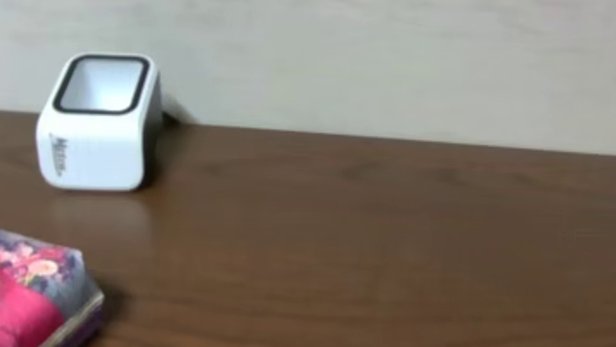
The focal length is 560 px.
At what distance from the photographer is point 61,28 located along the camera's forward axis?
58.9cm

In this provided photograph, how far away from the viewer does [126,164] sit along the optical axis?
0.465 metres

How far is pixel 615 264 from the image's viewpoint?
41.5cm

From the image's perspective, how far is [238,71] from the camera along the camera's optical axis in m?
0.592

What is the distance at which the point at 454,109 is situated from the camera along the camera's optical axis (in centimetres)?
58.8

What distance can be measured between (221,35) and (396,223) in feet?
0.880

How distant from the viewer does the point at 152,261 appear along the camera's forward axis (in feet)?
1.300

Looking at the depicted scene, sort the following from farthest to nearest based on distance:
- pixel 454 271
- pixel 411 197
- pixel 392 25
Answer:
pixel 392 25 → pixel 411 197 → pixel 454 271

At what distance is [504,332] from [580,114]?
325 millimetres

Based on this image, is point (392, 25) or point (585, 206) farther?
point (392, 25)

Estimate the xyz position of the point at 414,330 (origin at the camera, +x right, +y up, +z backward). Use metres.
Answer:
(0.067, -0.098, -0.343)

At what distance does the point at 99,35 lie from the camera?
589mm

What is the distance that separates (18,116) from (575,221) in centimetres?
57.3

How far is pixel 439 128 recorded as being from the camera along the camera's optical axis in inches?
23.60

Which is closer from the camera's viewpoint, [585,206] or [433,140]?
[585,206]

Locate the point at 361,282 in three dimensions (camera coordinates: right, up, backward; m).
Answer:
(0.037, -0.076, -0.384)

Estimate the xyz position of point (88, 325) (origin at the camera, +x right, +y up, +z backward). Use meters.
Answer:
(-0.124, -0.086, -0.313)

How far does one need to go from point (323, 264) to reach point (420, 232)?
0.093 metres

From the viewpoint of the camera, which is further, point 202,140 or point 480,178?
point 202,140

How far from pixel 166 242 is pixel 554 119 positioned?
41.3 centimetres

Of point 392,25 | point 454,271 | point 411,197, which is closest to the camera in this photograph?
point 454,271

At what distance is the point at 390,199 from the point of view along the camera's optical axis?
49.0cm

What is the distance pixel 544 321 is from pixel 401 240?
121mm
